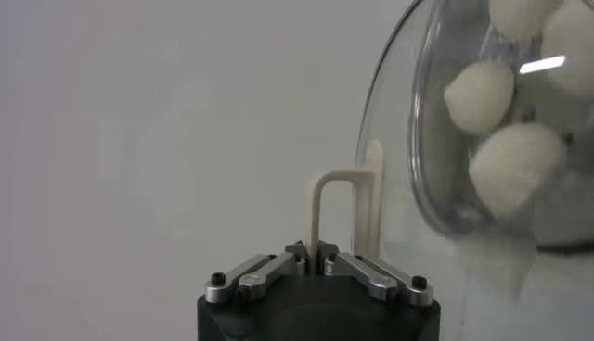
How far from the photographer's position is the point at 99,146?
62.3cm

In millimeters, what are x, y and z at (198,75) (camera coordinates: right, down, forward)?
(-197, -189, 599)

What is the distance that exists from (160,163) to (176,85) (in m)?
0.160

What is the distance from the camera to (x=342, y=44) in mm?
573

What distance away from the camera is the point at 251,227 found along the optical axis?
61.5 centimetres

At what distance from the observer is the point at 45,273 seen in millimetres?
656

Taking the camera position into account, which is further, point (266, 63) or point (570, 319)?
point (266, 63)

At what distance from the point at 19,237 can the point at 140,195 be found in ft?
0.968

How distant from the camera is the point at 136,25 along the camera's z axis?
596mm

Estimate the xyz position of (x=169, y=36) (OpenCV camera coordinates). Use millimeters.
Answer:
(-253, -265, 595)

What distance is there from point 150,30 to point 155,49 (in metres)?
0.038

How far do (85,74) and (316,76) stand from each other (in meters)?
0.466

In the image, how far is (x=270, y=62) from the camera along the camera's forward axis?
587mm

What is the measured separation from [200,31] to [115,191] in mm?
368

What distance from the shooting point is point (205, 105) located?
60.3 cm

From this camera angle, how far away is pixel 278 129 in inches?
23.46

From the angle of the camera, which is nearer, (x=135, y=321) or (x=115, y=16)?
(x=115, y=16)

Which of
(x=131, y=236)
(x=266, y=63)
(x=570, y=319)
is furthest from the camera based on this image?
(x=131, y=236)

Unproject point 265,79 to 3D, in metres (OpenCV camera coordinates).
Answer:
(-0.063, -0.179, 0.591)

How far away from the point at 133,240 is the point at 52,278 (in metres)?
0.208

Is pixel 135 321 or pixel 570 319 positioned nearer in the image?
pixel 570 319

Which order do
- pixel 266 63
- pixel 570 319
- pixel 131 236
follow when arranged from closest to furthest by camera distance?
pixel 570 319, pixel 266 63, pixel 131 236

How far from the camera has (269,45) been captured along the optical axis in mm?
584
